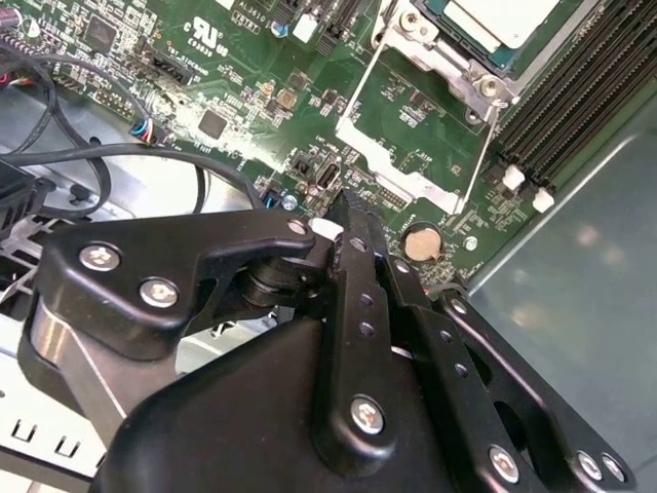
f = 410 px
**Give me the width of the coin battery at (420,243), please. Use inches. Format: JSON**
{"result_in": 0.8}

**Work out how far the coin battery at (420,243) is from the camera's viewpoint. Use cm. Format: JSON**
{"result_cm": 21.8}

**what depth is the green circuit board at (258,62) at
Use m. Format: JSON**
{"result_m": 0.181}

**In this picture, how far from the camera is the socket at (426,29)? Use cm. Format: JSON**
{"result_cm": 17.1}

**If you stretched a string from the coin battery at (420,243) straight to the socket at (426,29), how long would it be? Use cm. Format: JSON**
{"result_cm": 10.2}

